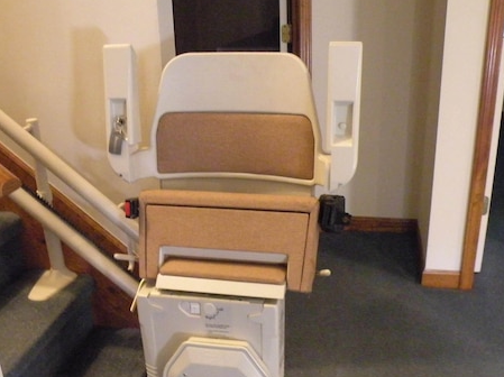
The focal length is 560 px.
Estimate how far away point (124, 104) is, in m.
1.27
